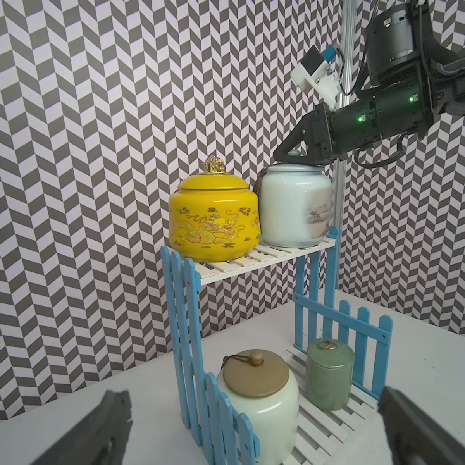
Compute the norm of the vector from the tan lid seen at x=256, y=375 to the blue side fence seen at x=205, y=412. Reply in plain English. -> Between the tan lid seen at x=256, y=375 and the blue side fence seen at x=205, y=412, the distance is 8.6 centimeters.
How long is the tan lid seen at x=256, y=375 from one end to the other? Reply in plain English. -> Measured along its longest side, the tan lid seen at x=256, y=375 is about 9.8 centimeters.
